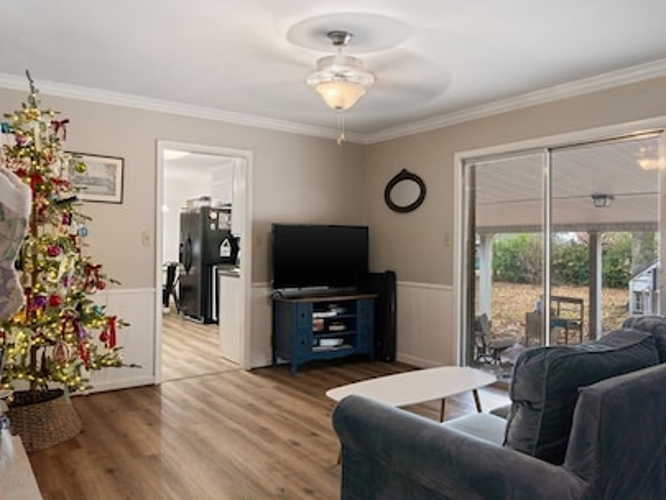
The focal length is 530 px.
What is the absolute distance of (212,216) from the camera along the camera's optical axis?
8.14 m

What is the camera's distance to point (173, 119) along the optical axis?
15.8 ft

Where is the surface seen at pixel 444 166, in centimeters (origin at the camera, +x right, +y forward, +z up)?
(108, 502, 80)

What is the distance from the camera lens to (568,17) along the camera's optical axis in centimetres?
271

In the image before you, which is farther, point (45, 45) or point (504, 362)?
point (504, 362)

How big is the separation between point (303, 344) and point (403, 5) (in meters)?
3.24

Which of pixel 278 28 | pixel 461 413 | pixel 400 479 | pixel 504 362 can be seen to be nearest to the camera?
pixel 400 479

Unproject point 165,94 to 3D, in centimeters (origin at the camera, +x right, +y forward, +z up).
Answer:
(-136, 447, 127)

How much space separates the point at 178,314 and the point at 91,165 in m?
5.07

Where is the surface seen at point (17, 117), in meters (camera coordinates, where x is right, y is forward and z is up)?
(-1.89, 3.37, 0.80)

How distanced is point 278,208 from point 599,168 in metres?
3.01

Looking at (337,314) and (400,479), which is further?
(337,314)

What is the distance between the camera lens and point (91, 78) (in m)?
4.08

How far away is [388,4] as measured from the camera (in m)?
2.65

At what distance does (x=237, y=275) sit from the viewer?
5679 millimetres

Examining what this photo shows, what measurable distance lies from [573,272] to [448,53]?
195 centimetres

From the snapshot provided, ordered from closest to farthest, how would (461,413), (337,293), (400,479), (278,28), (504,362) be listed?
(400,479) → (278,28) → (461,413) → (504,362) → (337,293)

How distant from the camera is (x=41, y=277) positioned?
134 inches

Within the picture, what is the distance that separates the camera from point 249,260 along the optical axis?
5223 millimetres

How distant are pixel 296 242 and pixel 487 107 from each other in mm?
2193

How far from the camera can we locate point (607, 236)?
3744mm

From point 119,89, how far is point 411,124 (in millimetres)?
2649
